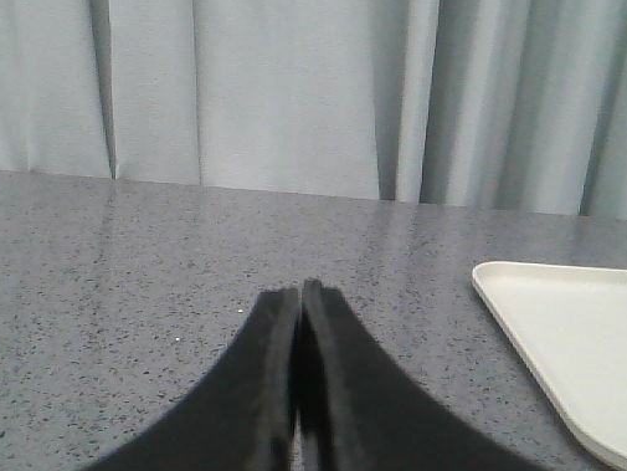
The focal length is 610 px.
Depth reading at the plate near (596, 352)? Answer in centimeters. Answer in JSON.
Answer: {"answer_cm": 36.5}
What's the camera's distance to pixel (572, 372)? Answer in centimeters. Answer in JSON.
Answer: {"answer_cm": 34.2}
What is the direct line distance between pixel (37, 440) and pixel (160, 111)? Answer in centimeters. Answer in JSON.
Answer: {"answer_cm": 40.0}
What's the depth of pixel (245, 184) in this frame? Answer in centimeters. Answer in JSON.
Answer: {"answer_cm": 63.4}
